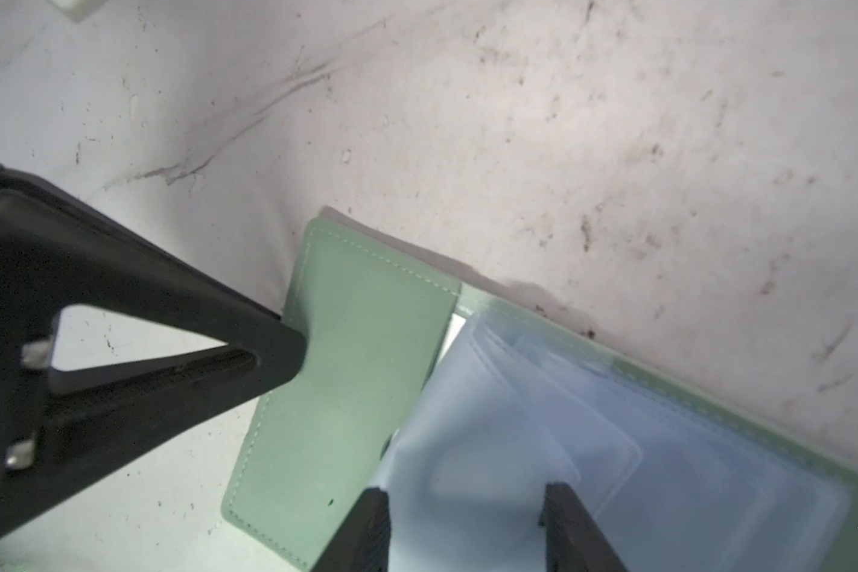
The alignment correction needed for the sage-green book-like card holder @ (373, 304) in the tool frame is 0.028 meters left and 0.025 meters up.
